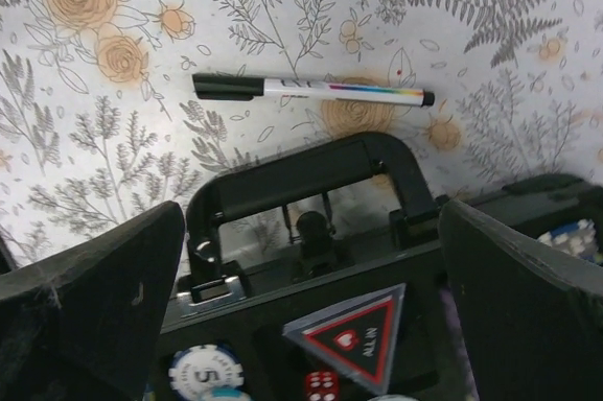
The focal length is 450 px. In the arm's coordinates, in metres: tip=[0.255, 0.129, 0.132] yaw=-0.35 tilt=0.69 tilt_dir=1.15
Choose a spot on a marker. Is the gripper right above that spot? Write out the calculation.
Marker: pixel (214, 87)
Where the gripper would land: (301, 150)
Error right in the picture ≈ -0.048 m
Error up in the picture ≈ 0.037 m
Picture right, in the arm's axes = (cos(yaw), sin(yaw)) = (cos(-0.35), sin(-0.35)) = (0.939, -0.343)
Picture up, in the arm's axes = (-sin(yaw), cos(yaw)) = (0.343, 0.939)
Move = error right × picture right + error up × picture up = -0.048 × (0.939, -0.343) + 0.037 × (0.343, 0.939) = (-0.032, 0.051) m
Goal = tip + move = (0.255, 0.129) + (-0.032, 0.051) = (0.223, 0.180) m
Distance to move = √((-0.032)² + 0.051²) = 0.060 m
Lined up (within 0.02 m)? 0.060 ≥ 0.02, so no
